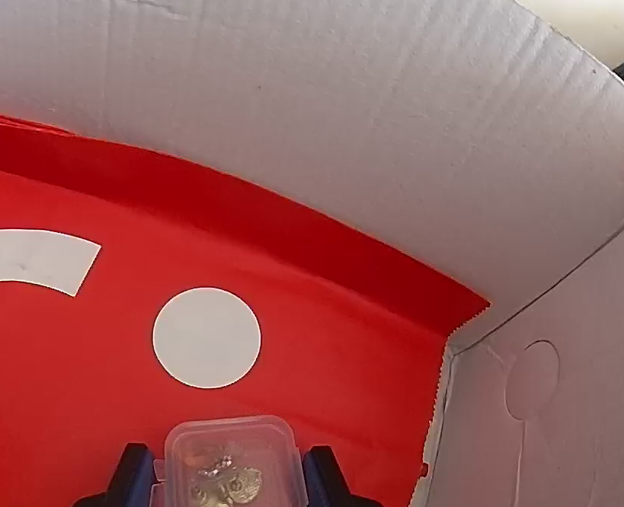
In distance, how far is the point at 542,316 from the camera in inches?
4.94

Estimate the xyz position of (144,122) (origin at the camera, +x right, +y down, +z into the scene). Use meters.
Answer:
(-0.045, -0.038, 0.123)

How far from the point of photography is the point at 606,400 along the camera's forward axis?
87 millimetres

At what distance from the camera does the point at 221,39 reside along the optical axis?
0.102 metres

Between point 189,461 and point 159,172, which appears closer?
point 189,461

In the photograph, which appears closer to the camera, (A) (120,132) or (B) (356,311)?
(A) (120,132)

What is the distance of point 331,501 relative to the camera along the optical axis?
82 mm

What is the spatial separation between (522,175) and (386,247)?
1.82 inches

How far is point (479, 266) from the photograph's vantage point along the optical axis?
0.432 feet

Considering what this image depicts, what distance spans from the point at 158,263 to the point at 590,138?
0.411 ft

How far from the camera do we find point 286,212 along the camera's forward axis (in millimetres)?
137

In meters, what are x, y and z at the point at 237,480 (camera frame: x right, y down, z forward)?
(-0.016, 0.052, 0.099)

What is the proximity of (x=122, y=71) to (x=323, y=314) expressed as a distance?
9.3 centimetres

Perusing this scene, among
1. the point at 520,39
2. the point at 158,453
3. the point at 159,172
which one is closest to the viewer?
the point at 520,39

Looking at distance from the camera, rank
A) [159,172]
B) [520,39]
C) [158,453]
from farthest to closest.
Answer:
[159,172] > [158,453] > [520,39]

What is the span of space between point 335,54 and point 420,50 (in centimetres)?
1.9

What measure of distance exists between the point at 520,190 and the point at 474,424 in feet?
0.227

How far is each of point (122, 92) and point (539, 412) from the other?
0.138 m

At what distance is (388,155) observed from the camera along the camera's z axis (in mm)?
115

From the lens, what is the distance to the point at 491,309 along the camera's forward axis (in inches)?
5.56

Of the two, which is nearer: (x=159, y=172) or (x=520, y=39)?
(x=520, y=39)

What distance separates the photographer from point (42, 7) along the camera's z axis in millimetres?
97

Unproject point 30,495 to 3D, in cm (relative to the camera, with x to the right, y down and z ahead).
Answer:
(-7.2, 6.2, 9.4)
